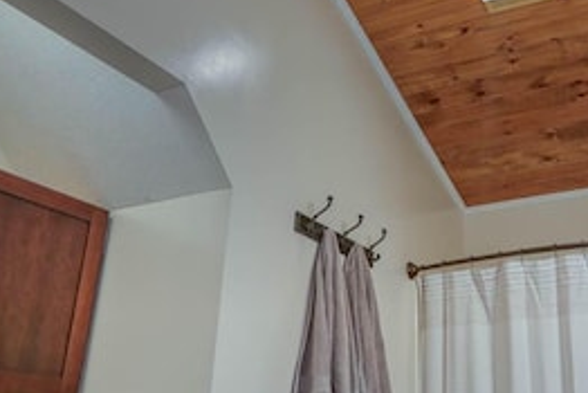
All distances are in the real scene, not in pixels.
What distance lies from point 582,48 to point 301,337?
1480mm

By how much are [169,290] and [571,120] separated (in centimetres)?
174

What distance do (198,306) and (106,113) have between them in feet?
2.02

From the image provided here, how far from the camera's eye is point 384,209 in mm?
2606

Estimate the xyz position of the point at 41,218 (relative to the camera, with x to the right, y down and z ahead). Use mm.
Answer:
(-660, 60, 1951)

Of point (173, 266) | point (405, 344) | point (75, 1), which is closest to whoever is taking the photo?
point (75, 1)

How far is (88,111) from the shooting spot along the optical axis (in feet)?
6.57

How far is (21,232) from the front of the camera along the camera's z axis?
6.25 feet

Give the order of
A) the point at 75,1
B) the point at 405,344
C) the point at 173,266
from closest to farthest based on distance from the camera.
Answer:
the point at 75,1 → the point at 173,266 → the point at 405,344

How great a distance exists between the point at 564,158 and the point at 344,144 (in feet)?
3.48

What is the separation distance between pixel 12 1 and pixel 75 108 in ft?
1.66

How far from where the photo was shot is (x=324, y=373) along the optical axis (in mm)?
1937

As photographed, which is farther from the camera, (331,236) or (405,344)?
(405,344)

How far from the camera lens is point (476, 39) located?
2.41m

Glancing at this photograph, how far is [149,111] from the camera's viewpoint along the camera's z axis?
6.16 ft

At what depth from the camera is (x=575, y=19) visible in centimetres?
221

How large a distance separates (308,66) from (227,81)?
17.9 inches

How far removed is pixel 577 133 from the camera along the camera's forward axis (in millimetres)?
2590

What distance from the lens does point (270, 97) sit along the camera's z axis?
211cm

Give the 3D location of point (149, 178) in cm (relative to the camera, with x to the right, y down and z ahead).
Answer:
(-39, -5, 198)

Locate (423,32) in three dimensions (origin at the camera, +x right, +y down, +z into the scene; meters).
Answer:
(0.52, -0.65, 2.48)

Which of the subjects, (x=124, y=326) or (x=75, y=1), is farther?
(x=124, y=326)
